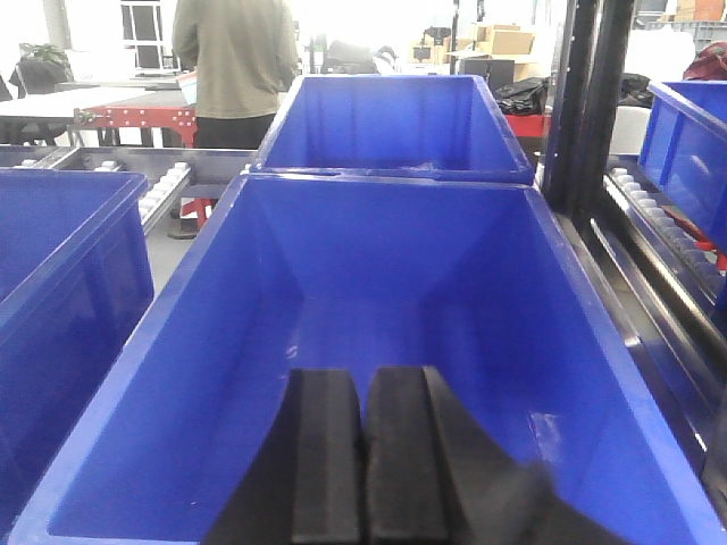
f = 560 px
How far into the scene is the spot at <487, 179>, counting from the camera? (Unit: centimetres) 67.6 cm
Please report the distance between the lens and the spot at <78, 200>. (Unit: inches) 26.9 in
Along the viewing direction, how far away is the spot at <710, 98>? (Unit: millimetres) 1056 mm
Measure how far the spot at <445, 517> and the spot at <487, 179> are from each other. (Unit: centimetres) 63.1 cm
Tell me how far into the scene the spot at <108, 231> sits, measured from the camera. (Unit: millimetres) 587 mm
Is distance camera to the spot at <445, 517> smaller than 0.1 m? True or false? true
